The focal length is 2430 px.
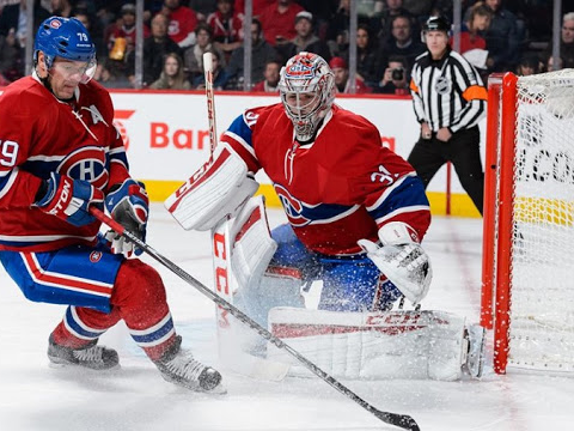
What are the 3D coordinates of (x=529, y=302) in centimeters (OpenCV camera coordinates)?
(70, 25, 698)

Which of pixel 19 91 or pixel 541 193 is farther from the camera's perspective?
pixel 541 193

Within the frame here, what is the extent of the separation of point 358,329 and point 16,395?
2.97 feet

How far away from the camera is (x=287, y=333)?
6219mm

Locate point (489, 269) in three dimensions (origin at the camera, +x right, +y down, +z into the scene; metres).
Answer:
(0.59, 0.16, 7.10)

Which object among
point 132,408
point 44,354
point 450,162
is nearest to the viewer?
point 132,408

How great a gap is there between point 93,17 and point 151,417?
8943mm

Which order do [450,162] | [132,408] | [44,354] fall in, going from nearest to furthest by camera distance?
[132,408], [44,354], [450,162]

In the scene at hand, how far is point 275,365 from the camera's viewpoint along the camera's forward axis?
6194 millimetres

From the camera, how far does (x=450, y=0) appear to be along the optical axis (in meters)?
13.3

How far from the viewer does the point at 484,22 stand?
13.2 meters

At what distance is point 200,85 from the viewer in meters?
14.0

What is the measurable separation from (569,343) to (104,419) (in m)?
1.66

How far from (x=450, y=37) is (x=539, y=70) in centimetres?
52

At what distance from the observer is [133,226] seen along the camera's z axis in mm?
6015

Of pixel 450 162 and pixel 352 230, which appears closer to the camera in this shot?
pixel 352 230

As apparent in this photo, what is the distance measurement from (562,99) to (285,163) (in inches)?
31.5

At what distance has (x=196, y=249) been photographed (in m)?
10.7

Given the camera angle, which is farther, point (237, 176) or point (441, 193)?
point (441, 193)

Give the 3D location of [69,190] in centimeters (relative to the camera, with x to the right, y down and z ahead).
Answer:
(-52, -6, 582)

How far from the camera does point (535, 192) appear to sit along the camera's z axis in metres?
6.85

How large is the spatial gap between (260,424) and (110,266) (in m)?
0.61

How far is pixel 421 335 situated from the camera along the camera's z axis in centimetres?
623
